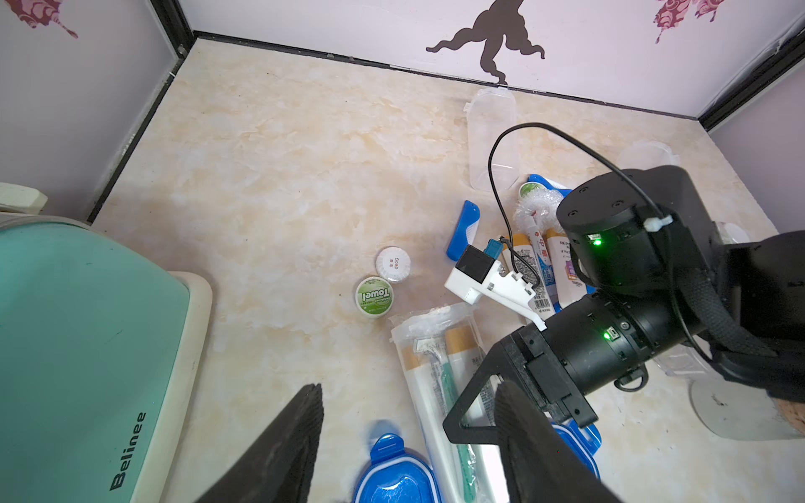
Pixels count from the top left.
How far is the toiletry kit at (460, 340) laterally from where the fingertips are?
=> right: 46mm
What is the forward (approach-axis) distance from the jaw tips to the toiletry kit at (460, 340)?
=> 116mm
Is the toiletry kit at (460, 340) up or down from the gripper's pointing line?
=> down
